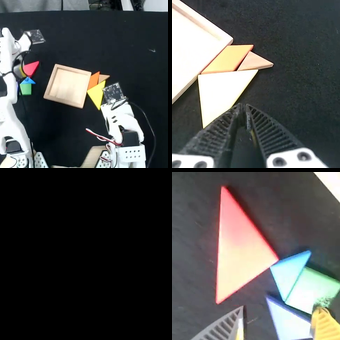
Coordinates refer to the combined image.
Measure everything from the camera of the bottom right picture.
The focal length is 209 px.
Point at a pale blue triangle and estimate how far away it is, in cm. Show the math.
Pixel: (286, 322)
Edges: (273, 321), (301, 313)
Span in pixels = √((301 - 273)² + (321 - 313)²) = 29 px
Actual span ≈ 2.6 cm
Distance = focal length × actual span / span in pixels = 209 × 2.6 / 29 = 18.7 cm
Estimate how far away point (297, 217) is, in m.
0.166
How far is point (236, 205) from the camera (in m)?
0.157
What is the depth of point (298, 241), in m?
0.171
